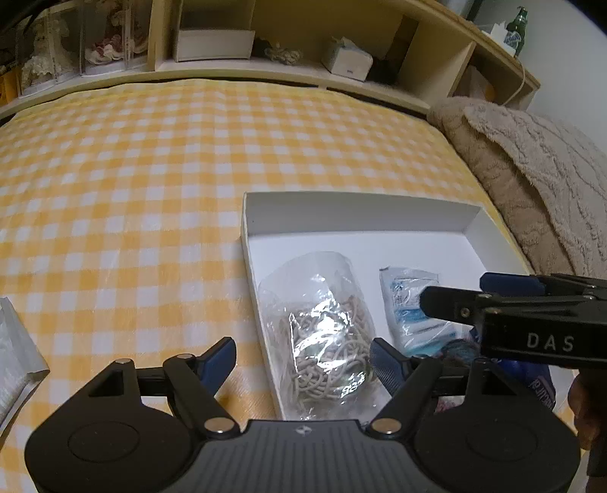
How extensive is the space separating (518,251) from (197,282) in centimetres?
51.1

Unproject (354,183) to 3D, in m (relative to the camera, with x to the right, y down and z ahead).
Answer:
(0.067, -0.120, 0.348)

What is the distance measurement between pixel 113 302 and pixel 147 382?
0.15 meters

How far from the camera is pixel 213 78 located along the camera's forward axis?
1.442 feet

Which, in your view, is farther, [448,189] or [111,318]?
[448,189]

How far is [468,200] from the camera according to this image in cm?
42.3

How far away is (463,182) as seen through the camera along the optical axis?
17.85 inches

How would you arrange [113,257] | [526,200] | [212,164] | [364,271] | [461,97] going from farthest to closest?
[461,97] > [526,200] > [212,164] > [364,271] > [113,257]

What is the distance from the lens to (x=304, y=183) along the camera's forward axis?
1.059ft

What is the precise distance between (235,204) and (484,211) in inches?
12.61

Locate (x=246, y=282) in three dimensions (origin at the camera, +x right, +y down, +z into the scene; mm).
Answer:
(-48, 5, 238)

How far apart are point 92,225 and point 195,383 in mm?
237

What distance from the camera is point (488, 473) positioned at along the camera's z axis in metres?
0.04

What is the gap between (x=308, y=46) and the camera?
593 millimetres

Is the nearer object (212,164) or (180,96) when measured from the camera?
(212,164)

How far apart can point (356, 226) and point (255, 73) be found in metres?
0.42

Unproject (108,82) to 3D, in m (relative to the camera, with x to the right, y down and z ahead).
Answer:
(-0.380, -0.381, 0.355)

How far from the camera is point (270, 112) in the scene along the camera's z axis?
1.302 ft

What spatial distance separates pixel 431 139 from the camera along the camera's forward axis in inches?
20.34

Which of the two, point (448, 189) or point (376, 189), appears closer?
point (376, 189)

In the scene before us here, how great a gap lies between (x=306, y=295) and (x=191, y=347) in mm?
94

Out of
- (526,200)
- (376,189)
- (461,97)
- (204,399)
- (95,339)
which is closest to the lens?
(204,399)

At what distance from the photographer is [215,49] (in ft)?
1.46
